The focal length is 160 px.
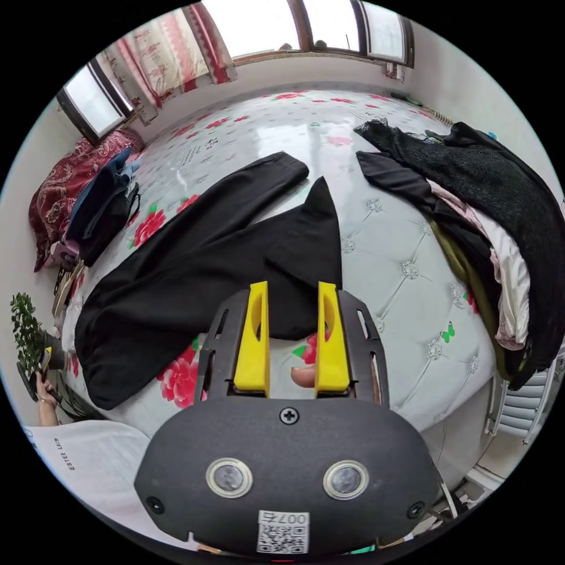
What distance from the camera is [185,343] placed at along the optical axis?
24.8 centimetres

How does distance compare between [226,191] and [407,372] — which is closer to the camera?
[407,372]

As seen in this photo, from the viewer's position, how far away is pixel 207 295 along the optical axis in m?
0.263

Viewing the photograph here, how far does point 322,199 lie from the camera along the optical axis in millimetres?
274

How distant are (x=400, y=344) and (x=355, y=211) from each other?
24.0 cm

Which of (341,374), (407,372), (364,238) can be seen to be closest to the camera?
(341,374)

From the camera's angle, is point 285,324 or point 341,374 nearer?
point 341,374

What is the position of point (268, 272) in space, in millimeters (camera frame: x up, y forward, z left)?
(22, 256, 22)

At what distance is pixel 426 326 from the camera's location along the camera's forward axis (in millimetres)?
194

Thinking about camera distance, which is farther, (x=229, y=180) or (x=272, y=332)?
(x=229, y=180)

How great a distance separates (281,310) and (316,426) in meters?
0.195

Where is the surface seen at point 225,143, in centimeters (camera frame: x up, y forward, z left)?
(54.5, 46.6, 21.9)

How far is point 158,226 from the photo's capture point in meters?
0.365

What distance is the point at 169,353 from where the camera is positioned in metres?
0.246

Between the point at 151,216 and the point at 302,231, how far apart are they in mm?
482

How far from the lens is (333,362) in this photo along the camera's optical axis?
65 millimetres

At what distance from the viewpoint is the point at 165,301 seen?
0.275 meters

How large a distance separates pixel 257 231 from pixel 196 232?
14.8 cm

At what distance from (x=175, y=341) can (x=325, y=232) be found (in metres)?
0.324

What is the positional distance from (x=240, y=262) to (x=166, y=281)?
172mm

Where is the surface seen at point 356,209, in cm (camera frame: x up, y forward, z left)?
(14.6, 27.5, -14.0)

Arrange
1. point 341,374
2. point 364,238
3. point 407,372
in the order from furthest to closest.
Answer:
1. point 364,238
2. point 407,372
3. point 341,374

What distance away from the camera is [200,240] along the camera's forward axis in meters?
0.310
